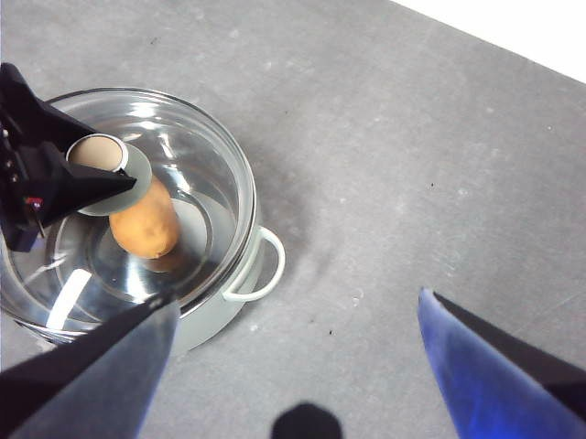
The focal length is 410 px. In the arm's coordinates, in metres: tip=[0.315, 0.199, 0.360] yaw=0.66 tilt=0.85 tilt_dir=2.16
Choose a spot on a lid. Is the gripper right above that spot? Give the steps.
Lid: pixel (192, 174)
Spot straight below the gripper: (269, 389)
Error right in the image ≈ -0.096 m
Error up in the image ≈ 0.211 m
Image right, in the arm's axes = (cos(yaw), sin(yaw)) = (cos(0.66), sin(0.66)) = (0.790, 0.613)
Image up, in the arm's axes = (-sin(yaw), cos(yaw)) = (-0.613, 0.790)
Move = error right × image right + error up × image up = -0.096 × (0.790, 0.613) + 0.211 × (-0.613, 0.790) = (-0.205, 0.108) m
Goal = tip + move = (0.315, 0.199) + (-0.205, 0.108) = (0.110, 0.307) m
Distance to move = √((-0.205)² + 0.108²) = 0.232 m
Lined up (within 0.02 m)? 0.232 ≥ 0.02, so no
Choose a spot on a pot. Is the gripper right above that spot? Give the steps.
Pot: pixel (220, 311)
Spot straight below the gripper: (269, 389)
Error right in the image ≈ -0.050 m
Error up in the image ≈ 0.059 m
Image right, in the arm's axes = (cos(yaw), sin(yaw)) = (cos(0.66), sin(0.66)) = (0.790, 0.613)
Image up, in the arm's axes = (-sin(yaw), cos(yaw)) = (-0.613, 0.790)
Move = error right × image right + error up × image up = -0.050 × (0.790, 0.613) + 0.059 × (-0.613, 0.790) = (-0.076, 0.016) m
Goal = tip + move = (0.315, 0.199) + (-0.076, 0.016) = (0.239, 0.215) m
Distance to move = √((-0.076)² + 0.016²) = 0.078 m
Lined up (within 0.02 m)? 0.078 ≥ 0.02, so no
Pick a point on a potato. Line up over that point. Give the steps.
Potato: pixel (145, 223)
Spot straight below the gripper: (269, 389)
Error right in the image ≈ -0.127 m
Error up in the image ≈ 0.137 m
Image right, in the arm's axes = (cos(yaw), sin(yaw)) = (cos(0.66), sin(0.66)) = (0.790, 0.613)
Image up, in the arm's axes = (-sin(yaw), cos(yaw)) = (-0.613, 0.790)
Move = error right × image right + error up × image up = -0.127 × (0.790, 0.613) + 0.137 × (-0.613, 0.790) = (-0.184, 0.030) m
Goal = tip + move = (0.315, 0.199) + (-0.184, 0.030) = (0.131, 0.229) m
Distance to move = √((-0.184)² + 0.030²) = 0.186 m
Already lined up (within 0.02 m)? 0.186 ≥ 0.02, so no
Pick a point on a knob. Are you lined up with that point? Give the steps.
Knob: pixel (98, 155)
Spot straight below the gripper: (269, 389)
Error right in the image ≈ -0.144 m
Error up in the image ≈ 0.151 m
Image right, in the arm's axes = (cos(yaw), sin(yaw)) = (cos(0.66), sin(0.66)) = (0.790, 0.613)
Image up, in the arm's axes = (-sin(yaw), cos(yaw)) = (-0.613, 0.790)
Move = error right × image right + error up × image up = -0.144 × (0.790, 0.613) + 0.151 × (-0.613, 0.790) = (-0.206, 0.031) m
Goal = tip + move = (0.315, 0.199) + (-0.206, 0.031) = (0.109, 0.230) m
Distance to move = √((-0.206)² + 0.031²) = 0.208 m
Lined up (within 0.02 m)? 0.208 ≥ 0.02, so no
